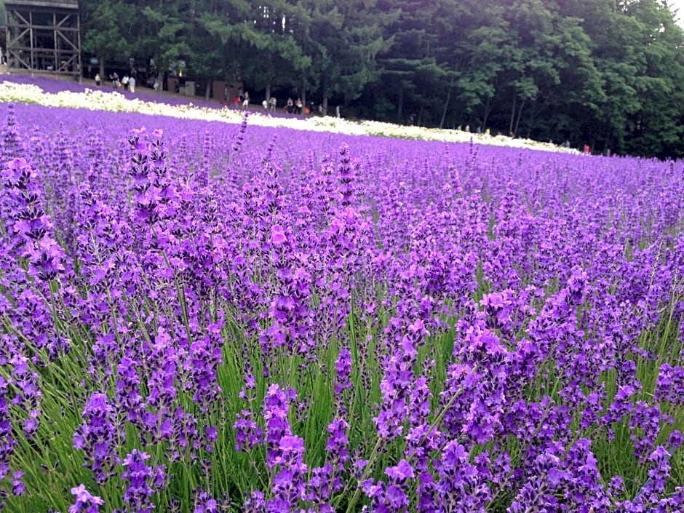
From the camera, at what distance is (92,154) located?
4.93 m

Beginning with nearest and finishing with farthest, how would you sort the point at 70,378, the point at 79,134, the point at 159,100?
the point at 70,378 → the point at 79,134 → the point at 159,100

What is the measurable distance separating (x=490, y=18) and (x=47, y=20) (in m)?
26.9

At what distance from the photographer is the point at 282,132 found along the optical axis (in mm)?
13062

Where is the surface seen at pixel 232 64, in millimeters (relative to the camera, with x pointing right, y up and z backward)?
(-5922, 10388, -30125)

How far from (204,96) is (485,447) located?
1431 inches

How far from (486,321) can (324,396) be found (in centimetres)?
104

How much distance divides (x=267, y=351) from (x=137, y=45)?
30.9m

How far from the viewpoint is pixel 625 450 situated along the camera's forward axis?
2.53 meters

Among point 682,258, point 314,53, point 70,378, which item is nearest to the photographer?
point 70,378

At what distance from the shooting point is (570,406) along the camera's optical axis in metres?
2.25

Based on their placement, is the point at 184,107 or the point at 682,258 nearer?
the point at 682,258

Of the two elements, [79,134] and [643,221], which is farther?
[79,134]

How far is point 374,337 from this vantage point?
9.68ft

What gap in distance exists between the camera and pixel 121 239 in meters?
2.49

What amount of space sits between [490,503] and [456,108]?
3747cm

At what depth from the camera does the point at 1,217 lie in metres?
3.52

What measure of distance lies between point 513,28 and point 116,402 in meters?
39.8

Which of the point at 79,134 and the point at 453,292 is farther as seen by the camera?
the point at 79,134

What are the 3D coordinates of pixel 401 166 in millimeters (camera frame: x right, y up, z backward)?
(811, 1234, -7617)

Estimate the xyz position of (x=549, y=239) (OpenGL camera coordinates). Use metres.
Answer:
(1.25, 0.10, -3.36)

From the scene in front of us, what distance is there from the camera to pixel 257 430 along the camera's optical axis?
1897mm

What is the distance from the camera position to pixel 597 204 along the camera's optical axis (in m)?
4.78
